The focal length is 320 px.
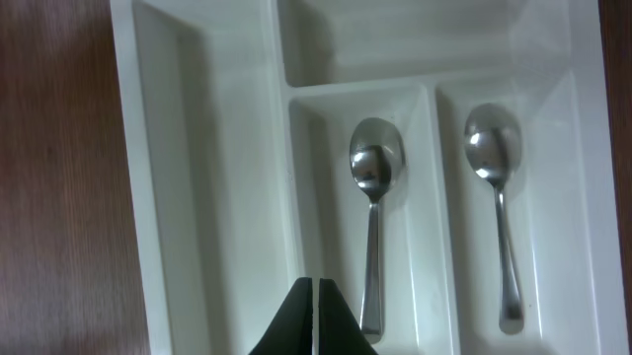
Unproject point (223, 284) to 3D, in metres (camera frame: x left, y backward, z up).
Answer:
(0.076, -0.271, -0.092)

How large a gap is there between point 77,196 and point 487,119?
0.354 m

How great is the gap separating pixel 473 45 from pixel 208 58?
0.743 ft

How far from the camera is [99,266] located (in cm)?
27.5

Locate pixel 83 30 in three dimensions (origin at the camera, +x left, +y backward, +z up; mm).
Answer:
(198, -274, 126)

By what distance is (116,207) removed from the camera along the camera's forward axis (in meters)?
0.275

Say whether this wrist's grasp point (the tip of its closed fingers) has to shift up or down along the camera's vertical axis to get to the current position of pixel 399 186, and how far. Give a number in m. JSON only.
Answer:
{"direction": "up", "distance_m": 0.026}

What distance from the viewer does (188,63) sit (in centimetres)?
27.0

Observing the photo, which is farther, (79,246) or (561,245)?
(79,246)

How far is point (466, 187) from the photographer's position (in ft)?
0.871

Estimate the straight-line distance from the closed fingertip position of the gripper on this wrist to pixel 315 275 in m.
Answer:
0.170

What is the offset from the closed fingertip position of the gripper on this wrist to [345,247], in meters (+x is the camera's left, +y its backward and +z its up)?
(-0.027, -0.173, -0.024)

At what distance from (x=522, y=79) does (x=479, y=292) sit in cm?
17.5

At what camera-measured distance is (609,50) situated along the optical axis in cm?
26.9

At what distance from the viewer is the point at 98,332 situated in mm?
275

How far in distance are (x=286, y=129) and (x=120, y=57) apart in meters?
0.128

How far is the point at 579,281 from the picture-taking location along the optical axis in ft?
0.768

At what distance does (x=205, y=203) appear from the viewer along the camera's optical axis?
0.271 m

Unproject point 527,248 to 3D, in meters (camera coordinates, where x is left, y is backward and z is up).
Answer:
(-0.178, -0.264, -0.060)

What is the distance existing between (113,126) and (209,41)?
111 mm

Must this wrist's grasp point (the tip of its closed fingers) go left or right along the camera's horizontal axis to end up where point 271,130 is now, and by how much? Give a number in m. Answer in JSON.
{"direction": "left", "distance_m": 0.035}

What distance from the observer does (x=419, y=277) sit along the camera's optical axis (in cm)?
26.5

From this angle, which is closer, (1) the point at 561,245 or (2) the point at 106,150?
(1) the point at 561,245

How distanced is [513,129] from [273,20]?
0.209 metres
